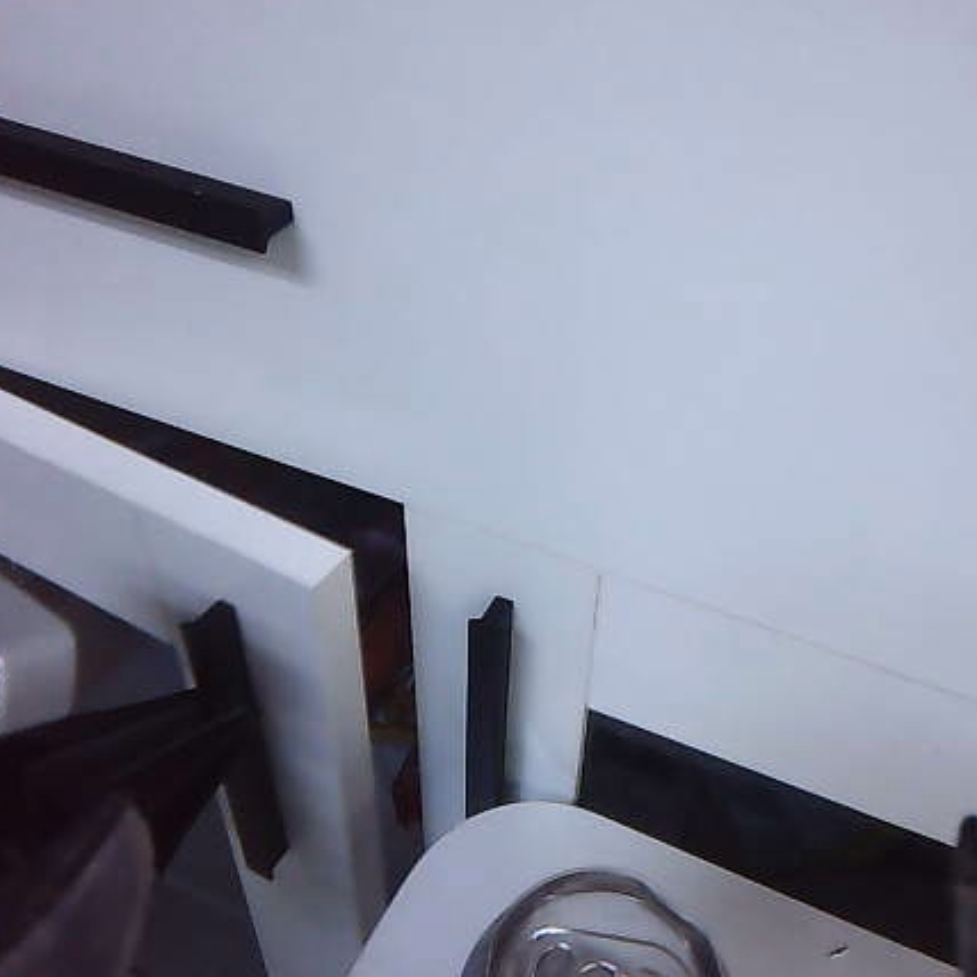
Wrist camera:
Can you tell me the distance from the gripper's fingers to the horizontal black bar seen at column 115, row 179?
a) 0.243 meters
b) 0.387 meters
a
